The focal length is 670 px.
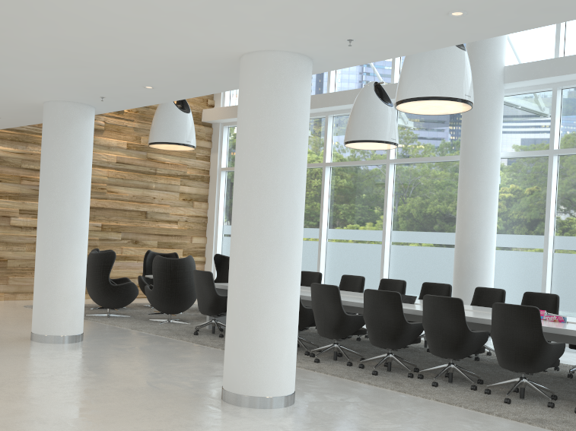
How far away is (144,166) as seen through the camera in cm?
1525

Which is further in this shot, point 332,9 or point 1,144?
point 1,144

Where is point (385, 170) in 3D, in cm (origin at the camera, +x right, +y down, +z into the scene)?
(194, -89, 1370)

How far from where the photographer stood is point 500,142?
1152cm

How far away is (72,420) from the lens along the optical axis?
500 centimetres

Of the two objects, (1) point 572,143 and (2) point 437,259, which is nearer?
(1) point 572,143

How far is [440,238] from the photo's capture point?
41.9ft

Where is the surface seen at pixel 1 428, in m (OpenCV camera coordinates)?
(-2.06, 1.53, 4.68)

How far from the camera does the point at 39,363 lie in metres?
7.07

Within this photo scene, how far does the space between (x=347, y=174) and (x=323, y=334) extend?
21.4ft

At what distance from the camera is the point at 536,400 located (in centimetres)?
681

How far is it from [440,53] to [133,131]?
9.11 meters

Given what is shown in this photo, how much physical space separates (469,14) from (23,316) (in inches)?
344

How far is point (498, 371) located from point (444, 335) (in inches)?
62.0

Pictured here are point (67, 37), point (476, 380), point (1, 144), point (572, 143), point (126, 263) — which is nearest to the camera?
point (67, 37)

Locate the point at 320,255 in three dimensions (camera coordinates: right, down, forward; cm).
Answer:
(69, 85, 1441)

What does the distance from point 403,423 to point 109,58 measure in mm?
4244

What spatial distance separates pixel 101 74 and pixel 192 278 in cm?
469

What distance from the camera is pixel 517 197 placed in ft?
38.8

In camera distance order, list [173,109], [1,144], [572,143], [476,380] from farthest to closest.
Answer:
[1,144], [173,109], [572,143], [476,380]

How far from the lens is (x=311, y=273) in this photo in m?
11.8

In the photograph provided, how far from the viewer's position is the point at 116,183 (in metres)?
14.8

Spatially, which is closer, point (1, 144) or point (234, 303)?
point (234, 303)
